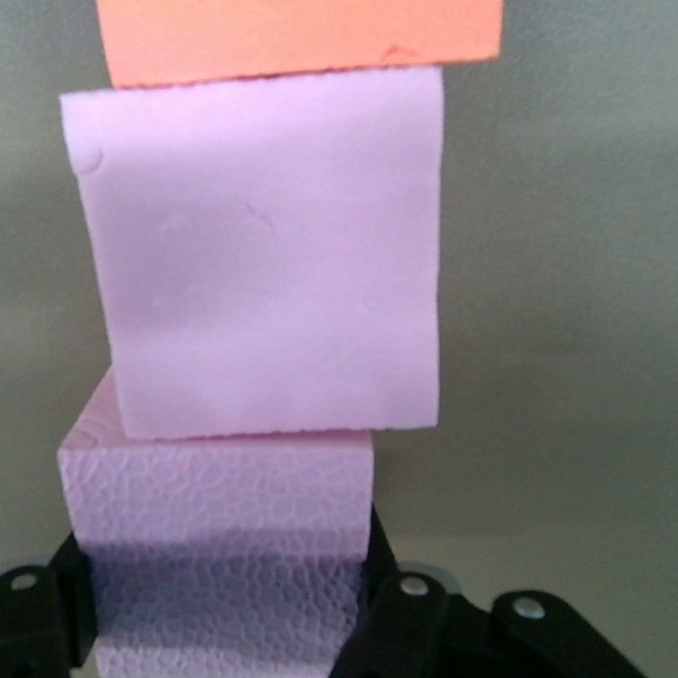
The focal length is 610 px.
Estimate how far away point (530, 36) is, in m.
0.14
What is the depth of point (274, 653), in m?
0.12
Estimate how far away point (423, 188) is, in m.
0.09
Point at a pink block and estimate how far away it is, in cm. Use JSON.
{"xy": [260, 252], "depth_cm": 9.1}
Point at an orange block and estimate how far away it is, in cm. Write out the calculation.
Location: (292, 3)
Opposite edges: (97, 10), (501, 10)
Apparent size = 501 − 97 = 404 px
Actual size ≈ 5.4 cm
Depth = focal length × actual size ÷ apparent size = 610 × 5.4 ÷ 404 = 8.2 cm
